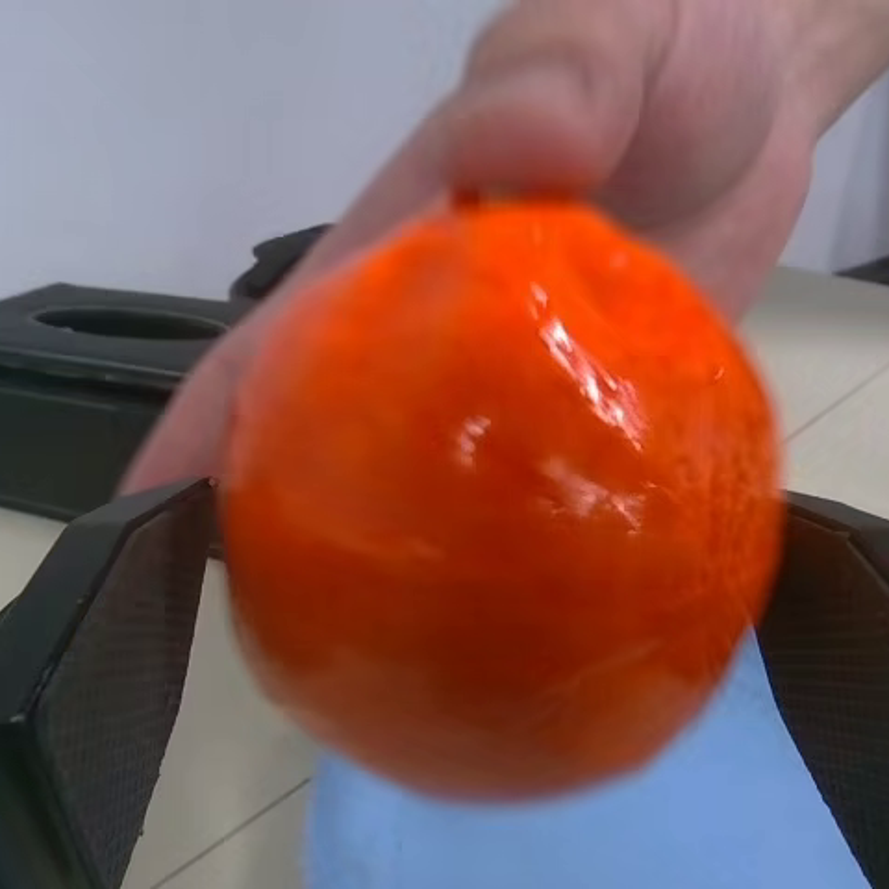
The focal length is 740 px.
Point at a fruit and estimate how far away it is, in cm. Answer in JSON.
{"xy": [502, 513], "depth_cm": 6.8}
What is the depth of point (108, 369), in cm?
33.6
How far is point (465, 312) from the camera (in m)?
0.071
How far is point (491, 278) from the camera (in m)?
0.071
